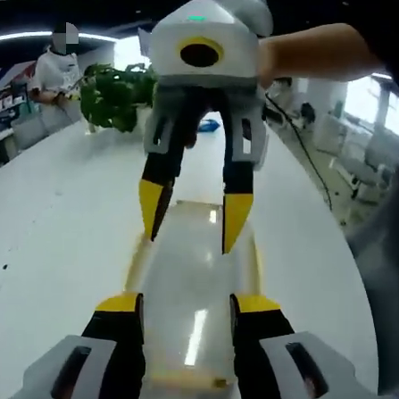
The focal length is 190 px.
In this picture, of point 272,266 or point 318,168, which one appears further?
point 318,168

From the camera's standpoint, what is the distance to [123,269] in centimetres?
21.6

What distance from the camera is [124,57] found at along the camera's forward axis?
13.196ft

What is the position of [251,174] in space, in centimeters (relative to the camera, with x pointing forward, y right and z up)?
(13.4, 3.8, 1.8)

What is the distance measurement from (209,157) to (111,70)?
16.95 inches

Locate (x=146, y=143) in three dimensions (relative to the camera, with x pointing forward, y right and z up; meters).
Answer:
(0.141, -0.042, 0.045)

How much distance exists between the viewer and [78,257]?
220 millimetres

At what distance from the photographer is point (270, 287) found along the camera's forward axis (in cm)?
20.7

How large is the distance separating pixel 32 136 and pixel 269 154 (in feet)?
6.883

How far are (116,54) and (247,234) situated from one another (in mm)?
6094

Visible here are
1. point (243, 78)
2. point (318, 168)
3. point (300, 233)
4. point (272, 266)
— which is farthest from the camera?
point (318, 168)

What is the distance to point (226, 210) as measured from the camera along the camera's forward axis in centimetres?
13.6

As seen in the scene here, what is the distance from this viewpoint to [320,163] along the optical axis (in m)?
2.542

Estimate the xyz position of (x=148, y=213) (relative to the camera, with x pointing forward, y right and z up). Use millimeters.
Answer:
(144, -40, -10)

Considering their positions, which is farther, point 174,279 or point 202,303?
point 174,279

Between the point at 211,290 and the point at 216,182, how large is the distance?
240mm

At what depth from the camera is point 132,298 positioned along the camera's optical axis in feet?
0.298

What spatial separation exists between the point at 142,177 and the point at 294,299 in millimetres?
222

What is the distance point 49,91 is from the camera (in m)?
0.769

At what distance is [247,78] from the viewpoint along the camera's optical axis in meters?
0.110

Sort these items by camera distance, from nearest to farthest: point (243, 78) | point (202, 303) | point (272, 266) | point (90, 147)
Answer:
point (243, 78) → point (202, 303) → point (272, 266) → point (90, 147)

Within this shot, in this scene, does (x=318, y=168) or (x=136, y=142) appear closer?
(x=136, y=142)

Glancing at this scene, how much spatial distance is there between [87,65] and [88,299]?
243.05 inches
